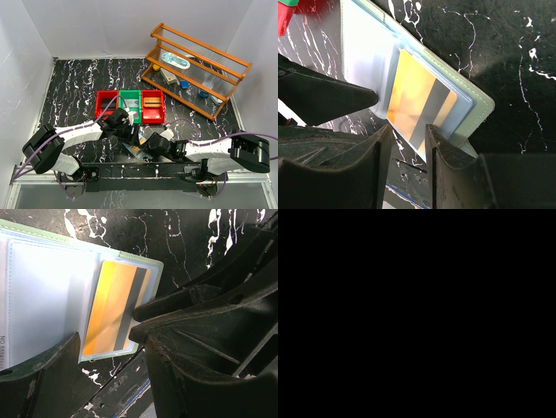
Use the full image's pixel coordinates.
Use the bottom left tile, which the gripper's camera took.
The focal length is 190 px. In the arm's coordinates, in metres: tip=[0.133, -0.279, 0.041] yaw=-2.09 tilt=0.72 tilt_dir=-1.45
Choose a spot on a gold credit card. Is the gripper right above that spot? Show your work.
Gold credit card: at (113, 307)
Going straight down, the gripper lands at: (98, 327)
Gap right in the picture: about 0.017 m
Gap up in the picture: about 0.015 m
Picture right, in the arm's axes = (cos(yaw), sin(yaw)) = (cos(-2.09), sin(-2.09)) = (-0.496, -0.868)
Picture up, in the arm's axes = (-sin(yaw), cos(yaw)) = (0.868, -0.496)
Move = gap right * picture right + gap up * picture up = 0.017 * (-0.496, -0.868) + 0.015 * (0.868, -0.496) = (0.005, -0.022) m
Goal = tip + move = (0.133, -0.279) + (0.005, -0.022) = (0.138, -0.301) m
Length of the move = sqrt(0.005^2 + (-0.022)^2) = 0.023 m
Lined up (within 0.02 m)? 0.023 >= 0.02, so no
